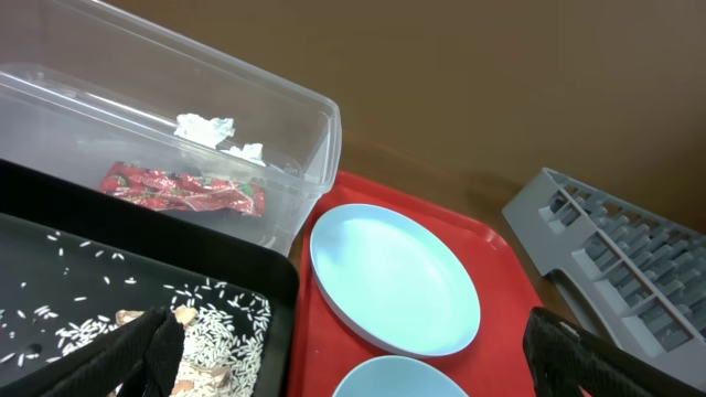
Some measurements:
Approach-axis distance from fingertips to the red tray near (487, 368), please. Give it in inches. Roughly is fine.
6 in
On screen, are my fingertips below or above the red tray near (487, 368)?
above
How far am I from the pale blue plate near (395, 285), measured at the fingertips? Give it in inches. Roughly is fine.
11 in
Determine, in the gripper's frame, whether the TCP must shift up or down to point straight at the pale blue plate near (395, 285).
down
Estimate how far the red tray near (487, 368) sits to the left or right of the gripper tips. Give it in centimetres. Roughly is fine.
12 cm to the right
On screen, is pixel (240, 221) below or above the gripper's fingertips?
above
